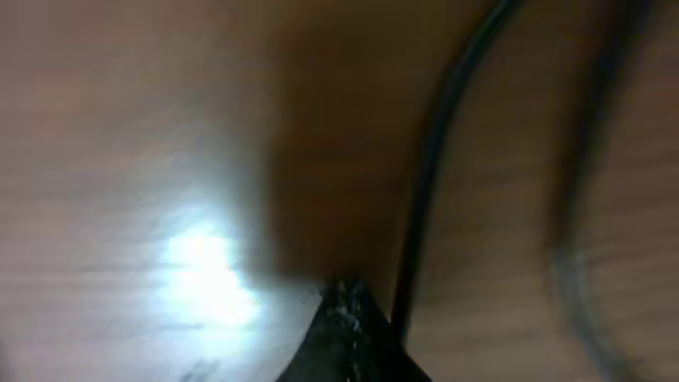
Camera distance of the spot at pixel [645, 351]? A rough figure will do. Approximately 0.11 meters.
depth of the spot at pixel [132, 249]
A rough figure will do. Approximately 0.09 meters.
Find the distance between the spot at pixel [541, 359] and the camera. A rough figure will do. Approximately 0.11 meters.
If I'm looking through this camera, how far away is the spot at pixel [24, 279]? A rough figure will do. Approximately 0.09 meters.
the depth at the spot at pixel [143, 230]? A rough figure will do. Approximately 0.09 meters.
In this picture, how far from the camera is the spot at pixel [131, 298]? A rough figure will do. Approximately 0.09 meters.
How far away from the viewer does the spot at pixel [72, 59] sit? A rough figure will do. Approximately 0.07 meters.
